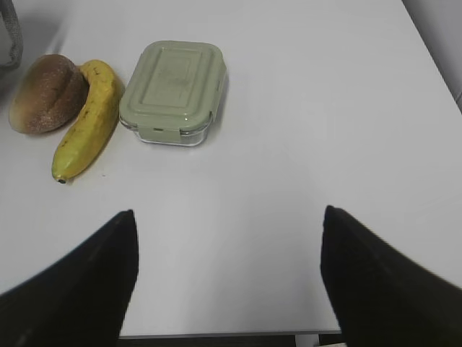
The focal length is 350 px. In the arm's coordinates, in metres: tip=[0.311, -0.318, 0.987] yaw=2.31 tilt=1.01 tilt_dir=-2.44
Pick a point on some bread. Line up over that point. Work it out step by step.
Bread: pixel (50, 97)
Spot straight below the gripper: (210, 332)
Error right in the picture ≈ -0.188 m
Error up in the picture ≈ 0.245 m
Picture right, in the arm's axes = (cos(yaw), sin(yaw)) = (cos(2.31), sin(2.31)) = (-0.674, 0.739)
Picture up, in the arm's axes = (-sin(yaw), cos(yaw)) = (-0.739, -0.674)
Move = error right × picture right + error up × picture up = -0.188 × (-0.674, 0.739) + 0.245 × (-0.739, -0.674) = (-0.054, -0.304) m
Goal = tip + move = (0.311, -0.318) + (-0.054, -0.304) = (0.257, -0.622) m
Distance to move = √((-0.054)² + (-0.304)²) = 0.309 m
Already lined up (within 0.02 m)? 0.309 ≥ 0.02, so no
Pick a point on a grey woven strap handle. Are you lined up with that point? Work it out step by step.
Grey woven strap handle: pixel (9, 16)
Spot straight below the gripper: (210, 332)
Error right in the picture ≈ -0.244 m
Error up in the picture ≈ 0.333 m
Picture right, in the arm's axes = (cos(yaw), sin(yaw)) = (cos(2.31), sin(2.31)) = (-0.674, 0.739)
Picture up, in the arm's axes = (-sin(yaw), cos(yaw)) = (-0.739, -0.674)
Move = error right × picture right + error up × picture up = -0.244 × (-0.674, 0.739) + 0.333 × (-0.739, -0.674) = (-0.082, -0.405) m
Goal = tip + move = (0.311, -0.318) + (-0.082, -0.405) = (0.229, -0.723) m
Distance to move = √((-0.082)² + (-0.405)²) = 0.413 m
Lined up (within 0.02 m)? 0.413 ≥ 0.02, so no
